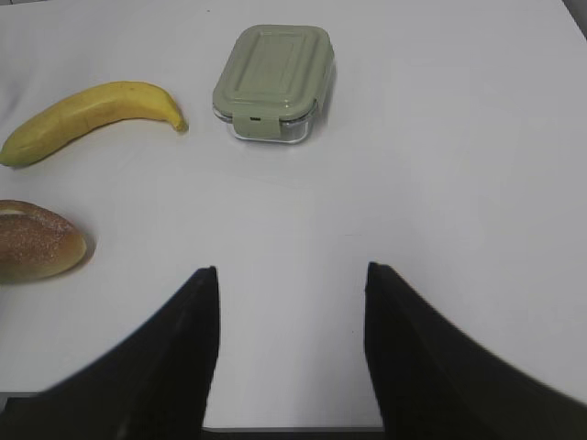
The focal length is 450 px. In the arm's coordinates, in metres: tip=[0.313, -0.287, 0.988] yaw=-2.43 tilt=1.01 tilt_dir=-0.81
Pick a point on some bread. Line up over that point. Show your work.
Bread: pixel (41, 245)
Going straight down, the gripper lands at: (313, 423)
Gap right in the picture ≈ -0.212 m
Gap up in the picture ≈ 0.131 m
Picture right, in the arm's axes = (cos(yaw), sin(yaw)) = (cos(-2.43), sin(-2.43)) = (-0.757, -0.653)
Picture up, in the arm's axes = (-sin(yaw), cos(yaw)) = (0.653, -0.757)
Move = gap right × picture right + gap up × picture up = -0.212 × (-0.757, -0.653) + 0.131 × (0.653, -0.757) = (0.246, 0.039) m
New position = tip + move = (0.313, -0.287) + (0.246, 0.039) = (0.559, -0.248) m
Distance to move = √(0.246² + 0.039²) = 0.249 m
Lined up before moving (within 0.02 m)? 0.249 ≥ 0.02, so no
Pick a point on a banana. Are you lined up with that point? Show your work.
Banana: pixel (98, 105)
Going straight down, the gripper lands at: (313, 423)
Gap right in the picture ≈ -0.216 m
Gap up in the picture ≈ 0.312 m
Picture right, in the arm's axes = (cos(yaw), sin(yaw)) = (cos(-2.43), sin(-2.43)) = (-0.757, -0.653)
Picture up, in the arm's axes = (-sin(yaw), cos(yaw)) = (0.653, -0.757)
Move = gap right × picture right + gap up × picture up = -0.216 × (-0.757, -0.653) + 0.312 × (0.653, -0.757) = (0.367, -0.095) m
New position = tip + move = (0.313, -0.287) + (0.367, -0.095) = (0.680, -0.382) m
Distance to move = √(0.367² + (-0.095)²) = 0.379 m
Lined up (within 0.02 m)? 0.379 ≥ 0.02, so no
